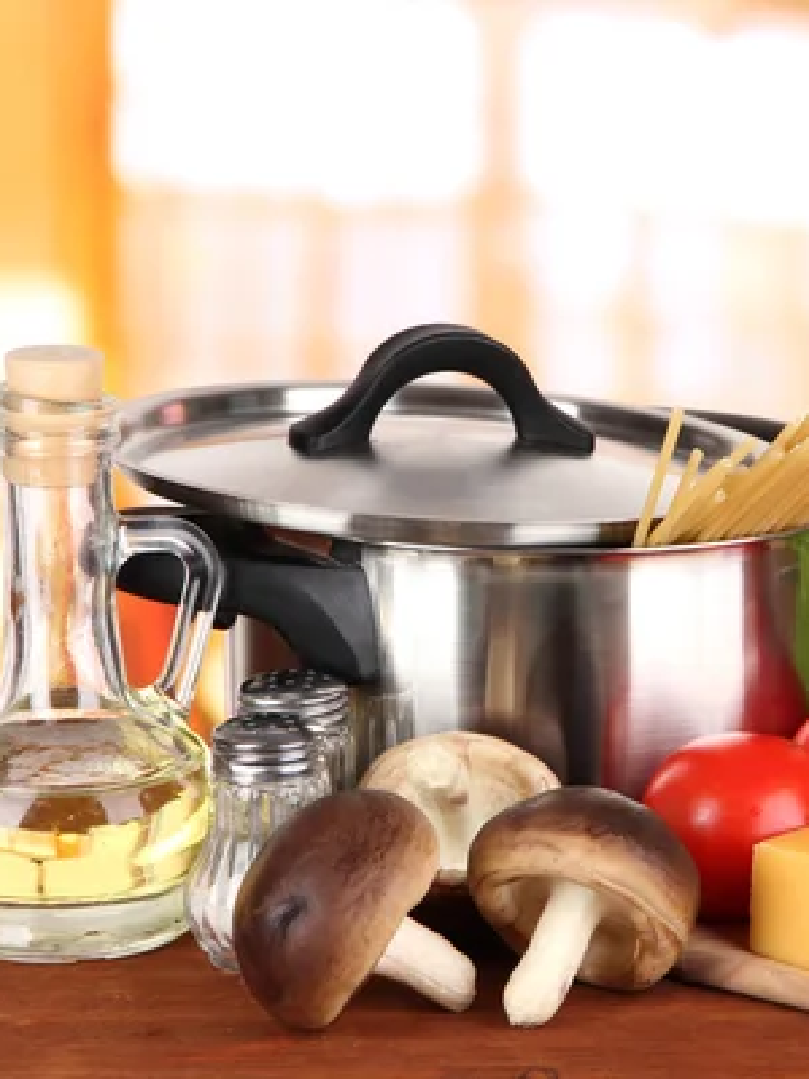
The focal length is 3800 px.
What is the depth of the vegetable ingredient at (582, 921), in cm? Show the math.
Opposite edges: (489, 924), (690, 855)
Real size ~ 6.0 cm
Size in pixels = sqrt((690 - 489)**2 + (924 - 855)**2) = 213 px
Distance = focal length * real size / size in pixels = 3800 * 6.0 / 213 = 107.0 cm
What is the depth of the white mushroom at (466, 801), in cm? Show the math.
Opposite edges: (437, 881), (551, 769)
Real size ~ 4.8 cm
Size in pixels = sqrt((551 - 437)**2 + (881 - 769)**2) = 160 px
Distance = focal length * real size / size in pixels = 3800 * 4.8 / 160 = 114.0 cm
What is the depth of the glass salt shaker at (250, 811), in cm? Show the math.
Opposite edges: (281, 712), (235, 972)
Real size ~ 7.6 cm
Size in pixels = sqrt((281 - 235)**2 + (972 - 712)**2) = 264 px
Distance = focal length * real size / size in pixels = 3800 * 7.6 / 264 = 109.4 cm
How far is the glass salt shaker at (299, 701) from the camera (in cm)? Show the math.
Opposite edges: (241, 684), (355, 778)
Real size ~ 4.5 cm
Size in pixels = sqrt((355 - 241)**2 + (778 - 684)**2) = 148 px
Distance = focal length * real size / size in pixels = 3800 * 4.5 / 148 = 115.5 cm
